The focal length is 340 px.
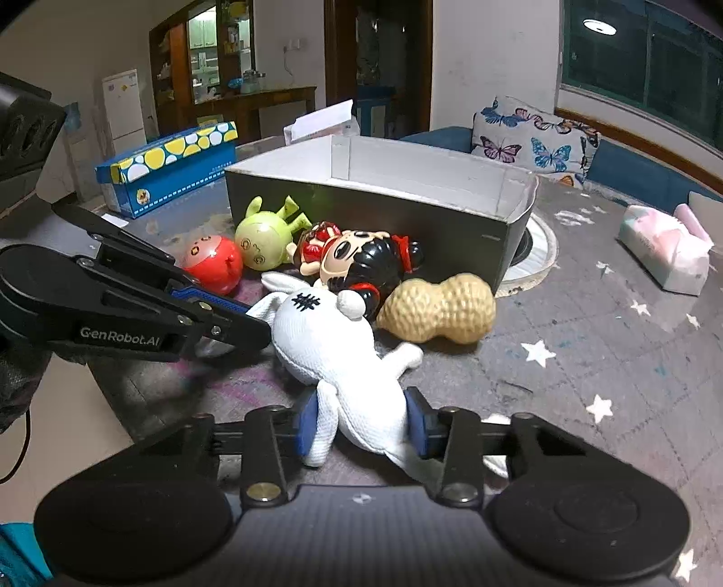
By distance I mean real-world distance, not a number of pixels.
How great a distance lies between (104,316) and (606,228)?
0.54m

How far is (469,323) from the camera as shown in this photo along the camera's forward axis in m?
0.19

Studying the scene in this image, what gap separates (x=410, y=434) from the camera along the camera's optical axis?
0.12 meters

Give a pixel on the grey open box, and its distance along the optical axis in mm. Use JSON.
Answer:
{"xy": [374, 198], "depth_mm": 235}

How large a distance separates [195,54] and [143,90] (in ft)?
2.71

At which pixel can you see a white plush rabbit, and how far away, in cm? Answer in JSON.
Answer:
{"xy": [326, 342], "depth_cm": 14.4}

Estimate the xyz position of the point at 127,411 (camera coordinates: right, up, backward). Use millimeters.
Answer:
(-148, -62, -168)

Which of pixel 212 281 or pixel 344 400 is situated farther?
pixel 212 281

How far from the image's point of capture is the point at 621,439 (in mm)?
147

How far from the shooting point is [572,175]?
1.28m

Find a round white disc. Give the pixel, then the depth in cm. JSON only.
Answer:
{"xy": [537, 249], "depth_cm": 31.9}

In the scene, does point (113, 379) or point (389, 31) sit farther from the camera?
point (389, 31)

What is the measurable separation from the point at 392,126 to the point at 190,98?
2.58m

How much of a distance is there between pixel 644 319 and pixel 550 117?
165.8 cm

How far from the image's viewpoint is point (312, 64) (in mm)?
2099

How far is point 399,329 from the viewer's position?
0.637 feet

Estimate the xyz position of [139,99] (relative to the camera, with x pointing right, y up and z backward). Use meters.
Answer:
(-2.727, 2.632, -2.815)

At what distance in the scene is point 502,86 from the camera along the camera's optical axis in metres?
1.55

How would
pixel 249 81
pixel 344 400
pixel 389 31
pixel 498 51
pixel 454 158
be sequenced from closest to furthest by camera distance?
pixel 344 400 < pixel 454 158 < pixel 498 51 < pixel 249 81 < pixel 389 31

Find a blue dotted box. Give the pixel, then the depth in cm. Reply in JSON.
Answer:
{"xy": [171, 166], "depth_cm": 42.9}

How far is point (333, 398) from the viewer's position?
13.2cm
